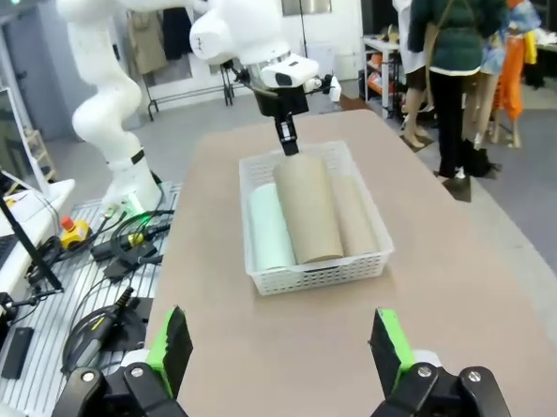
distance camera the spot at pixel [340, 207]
Close to 53.9 centimeters.

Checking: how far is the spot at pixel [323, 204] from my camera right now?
Maybe 47.1 centimeters.

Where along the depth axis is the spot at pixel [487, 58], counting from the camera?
Roughly 171.3 centimeters from the viewpoint.

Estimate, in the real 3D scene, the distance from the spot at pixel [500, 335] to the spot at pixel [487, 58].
Straight line: 200.0 centimeters.

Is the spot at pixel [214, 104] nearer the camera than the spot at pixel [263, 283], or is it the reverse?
It's the spot at pixel [263, 283].

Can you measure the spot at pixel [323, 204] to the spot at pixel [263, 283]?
14.2 centimeters or so.

